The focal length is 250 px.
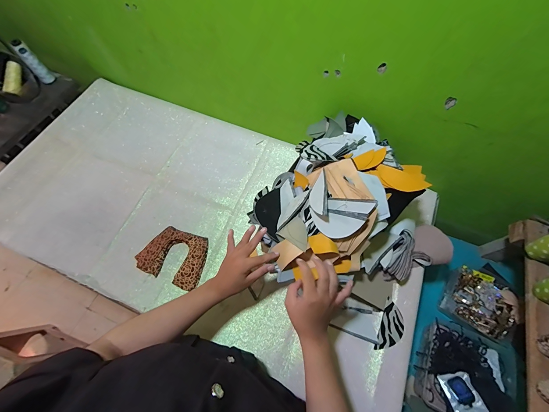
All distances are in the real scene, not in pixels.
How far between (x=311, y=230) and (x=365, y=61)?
35.0cm

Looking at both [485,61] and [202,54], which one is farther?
[202,54]

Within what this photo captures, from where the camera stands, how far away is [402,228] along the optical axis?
1.869ft

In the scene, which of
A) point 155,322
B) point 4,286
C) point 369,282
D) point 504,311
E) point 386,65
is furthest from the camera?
point 4,286

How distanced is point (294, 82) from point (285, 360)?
2.071 ft

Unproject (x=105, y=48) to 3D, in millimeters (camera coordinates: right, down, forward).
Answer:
(-558, -519, 820)

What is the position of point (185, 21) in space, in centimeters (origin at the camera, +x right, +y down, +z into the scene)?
(-21.3, -44.3, 59.8)

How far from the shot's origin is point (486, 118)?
48.9 centimetres

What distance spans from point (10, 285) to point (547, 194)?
6.830ft

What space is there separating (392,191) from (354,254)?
0.145m

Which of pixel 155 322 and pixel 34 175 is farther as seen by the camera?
pixel 34 175

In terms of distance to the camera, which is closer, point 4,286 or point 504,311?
point 504,311

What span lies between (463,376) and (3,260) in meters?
1.957

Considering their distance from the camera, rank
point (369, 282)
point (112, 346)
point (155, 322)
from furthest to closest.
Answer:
1. point (369, 282)
2. point (155, 322)
3. point (112, 346)

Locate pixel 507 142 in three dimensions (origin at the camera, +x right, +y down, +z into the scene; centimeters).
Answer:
(47.9, -13.0, 51.1)

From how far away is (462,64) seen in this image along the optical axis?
431 millimetres

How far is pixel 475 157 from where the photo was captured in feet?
1.885

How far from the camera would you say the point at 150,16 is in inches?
24.14

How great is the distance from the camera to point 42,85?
35.19 inches

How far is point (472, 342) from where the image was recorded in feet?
2.069

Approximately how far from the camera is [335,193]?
478 millimetres

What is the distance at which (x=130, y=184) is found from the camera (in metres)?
0.724

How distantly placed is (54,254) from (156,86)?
59.9 centimetres
